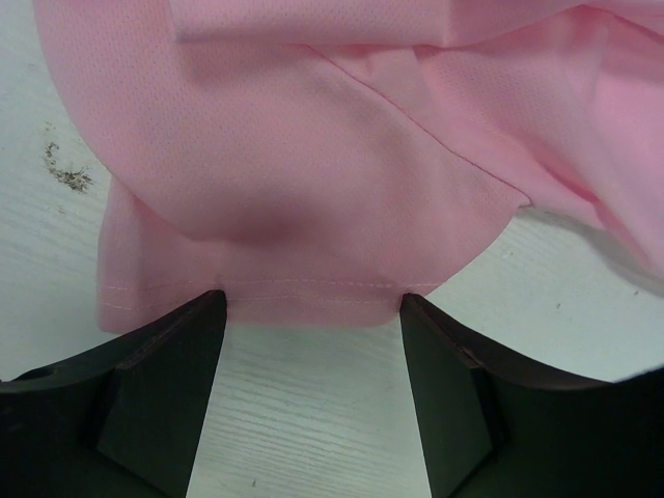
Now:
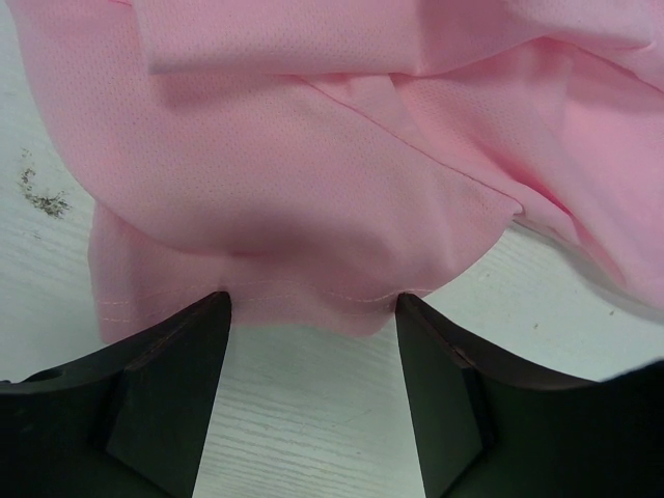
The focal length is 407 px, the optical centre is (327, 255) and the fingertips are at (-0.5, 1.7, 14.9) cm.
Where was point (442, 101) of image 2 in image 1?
[469, 74]
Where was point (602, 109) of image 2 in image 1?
[635, 83]
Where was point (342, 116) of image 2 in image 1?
[359, 96]
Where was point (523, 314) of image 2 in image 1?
[546, 294]
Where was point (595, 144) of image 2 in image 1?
[625, 121]
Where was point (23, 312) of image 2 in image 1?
[49, 287]
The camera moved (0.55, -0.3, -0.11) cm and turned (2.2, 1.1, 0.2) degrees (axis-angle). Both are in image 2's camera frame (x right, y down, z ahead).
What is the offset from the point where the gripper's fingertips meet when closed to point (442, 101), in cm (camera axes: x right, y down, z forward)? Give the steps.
Match in image 1: (469, 74)
Lens distortion: small, but there's too little parallax to triangulate reliably
Depth by eye ≈ 13.8 cm
Right of the camera = (x - centre x) · depth / focal length = (442 - 327) · 13.8 / 407 = 3.9 cm
Down from the camera = (y - centre y) · depth / focal length = (101 - 255) · 13.8 / 407 = -5.2 cm
Offset = (right, down, depth) - fingertips = (3.9, -5.2, 13.8) - (-0.5, 1.7, 14.9) = (4.4, -6.9, -1.1) cm
Between the fingers? no
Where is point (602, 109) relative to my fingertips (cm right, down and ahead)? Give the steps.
Match in image 1: (635, 83)
Lens distortion: small
Corrected for the turn = (635, 83) rotated by (-2.2, -1.1, -0.2) degrees = (618, 102)
Disparity in x = 618 - 602 = 16 px
Pixels from centre = 618 - 327 = 291 px
Depth = (focal length · move right - pixels from centre · move ahead) / disparity = (407 · 0.55 - 291 · (-0.11)) / 16 = (223.85 - (-32.01)) / 16 = 255.86 / 16 = 16.0 cm
Right of the camera ≈ 11.0 cm
Down from the camera ≈ -5.8 cm
Offset = (right, down, depth) - fingertips = (11.0, -5.8, 16.0) - (-0.5, 1.7, 14.9) = (11.5, -7.5, 1.1) cm
Between the fingers? no
